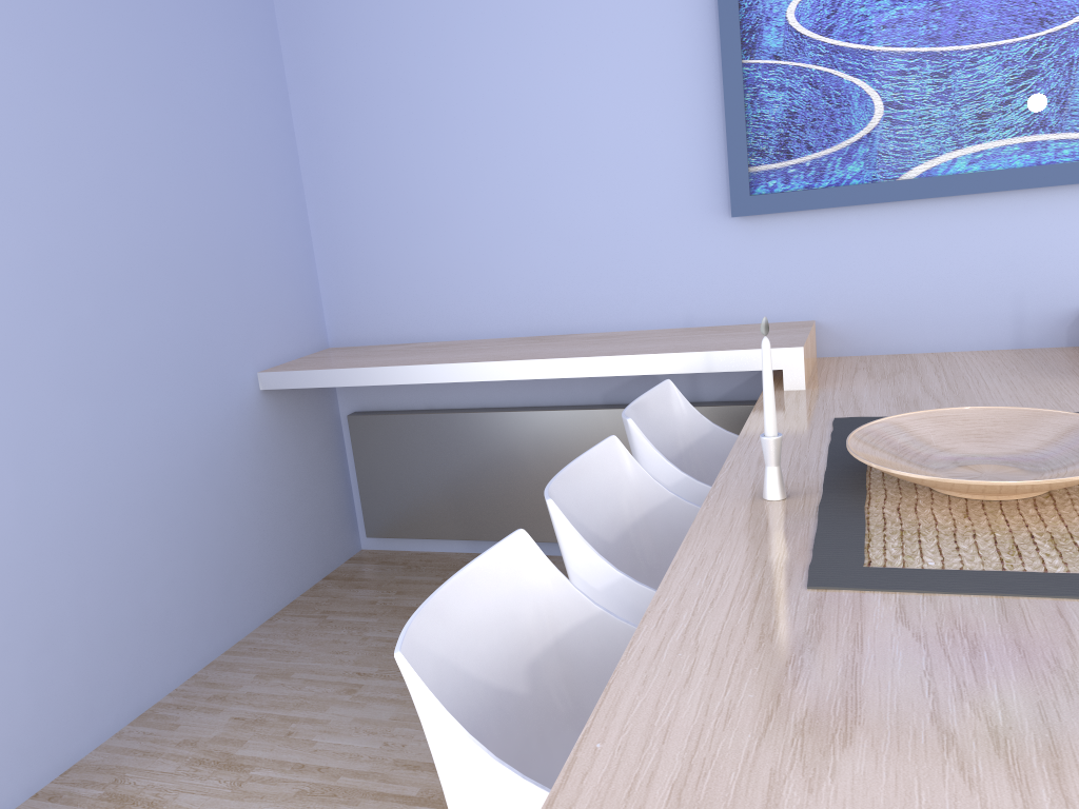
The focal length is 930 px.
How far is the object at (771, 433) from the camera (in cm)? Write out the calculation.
Edges: (766, 319), (775, 501)
Real span ≈ 34.0 cm
Span in pixels = sqrt((775 - 766)^2 + (501 - 319)^2) = 182 px
Depth = focal length * real span / span in pixels = 930 * 34.0 / 182 = 173.7 cm
